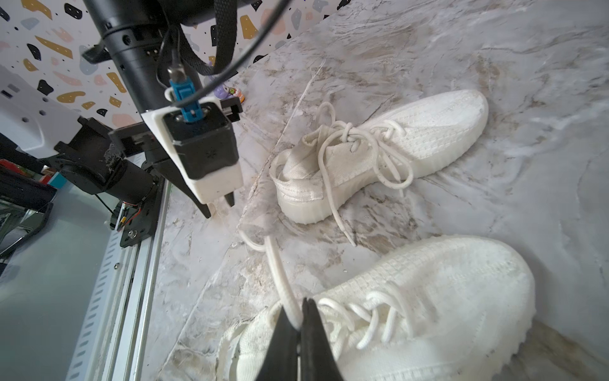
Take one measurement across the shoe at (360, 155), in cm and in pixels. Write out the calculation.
True span ≈ 20.5 cm
Edges: (288, 217), (430, 96)
Apparent span = √((430 - 288)² + (217 - 96)²) = 187 px
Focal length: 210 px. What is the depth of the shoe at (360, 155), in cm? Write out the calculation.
Depth = focal length × true span / apparent span = 210 × 20.5 / 187 = 23.0 cm
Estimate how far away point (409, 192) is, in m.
0.230
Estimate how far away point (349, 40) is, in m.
0.417
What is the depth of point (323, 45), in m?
0.445
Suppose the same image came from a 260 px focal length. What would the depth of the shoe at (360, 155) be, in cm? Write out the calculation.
Depth = focal length × true span / apparent span = 260 × 20.5 / 187 = 28.5 cm
